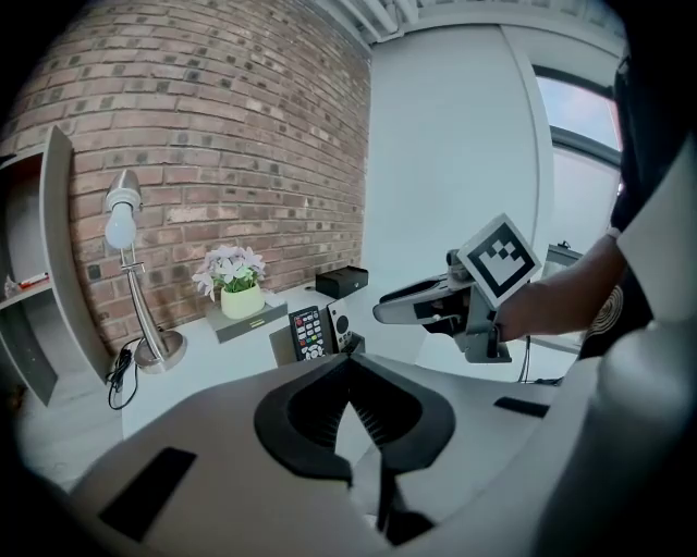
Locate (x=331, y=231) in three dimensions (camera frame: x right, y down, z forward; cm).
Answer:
(-8.5, -25.7, 90.9)

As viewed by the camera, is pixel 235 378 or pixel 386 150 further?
pixel 386 150

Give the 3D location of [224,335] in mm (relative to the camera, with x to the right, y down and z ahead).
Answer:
(-329, 161, 372)

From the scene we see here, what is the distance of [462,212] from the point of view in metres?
0.789

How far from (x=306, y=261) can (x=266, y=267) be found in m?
0.219

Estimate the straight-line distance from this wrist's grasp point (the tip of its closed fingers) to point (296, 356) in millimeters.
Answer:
160

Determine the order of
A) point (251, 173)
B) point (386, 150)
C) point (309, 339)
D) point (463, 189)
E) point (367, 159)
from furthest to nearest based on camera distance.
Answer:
1. point (367, 159)
2. point (386, 150)
3. point (463, 189)
4. point (251, 173)
5. point (309, 339)

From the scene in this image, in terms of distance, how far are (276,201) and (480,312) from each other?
705 mm

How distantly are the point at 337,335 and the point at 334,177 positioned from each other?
0.839 m

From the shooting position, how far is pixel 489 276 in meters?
0.123

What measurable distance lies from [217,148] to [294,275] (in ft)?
1.959

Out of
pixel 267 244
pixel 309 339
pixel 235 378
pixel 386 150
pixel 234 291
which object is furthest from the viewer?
pixel 386 150

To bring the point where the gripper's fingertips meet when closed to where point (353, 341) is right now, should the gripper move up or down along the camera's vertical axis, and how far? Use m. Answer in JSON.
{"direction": "down", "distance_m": 0.077}

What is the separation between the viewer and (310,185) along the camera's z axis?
2.332 ft

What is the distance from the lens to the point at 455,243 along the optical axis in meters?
0.848

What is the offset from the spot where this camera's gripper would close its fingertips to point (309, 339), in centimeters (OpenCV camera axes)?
(-6.3, 4.3, 12.6)

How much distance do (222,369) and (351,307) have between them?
0.466 meters

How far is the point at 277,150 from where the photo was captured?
0.528m

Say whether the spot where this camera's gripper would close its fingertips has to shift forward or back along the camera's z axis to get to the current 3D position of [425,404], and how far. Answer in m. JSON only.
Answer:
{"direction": "back", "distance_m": 0.063}

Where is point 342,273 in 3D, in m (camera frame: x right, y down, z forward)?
(-0.020, -0.014, 0.801)

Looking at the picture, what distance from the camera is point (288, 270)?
0.730m

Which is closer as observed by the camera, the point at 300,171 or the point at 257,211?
the point at 257,211

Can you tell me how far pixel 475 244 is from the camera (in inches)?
5.05

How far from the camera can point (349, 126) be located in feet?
2.576

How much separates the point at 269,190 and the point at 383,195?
753 mm

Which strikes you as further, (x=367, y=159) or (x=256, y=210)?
(x=367, y=159)

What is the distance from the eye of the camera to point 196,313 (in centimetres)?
43.8
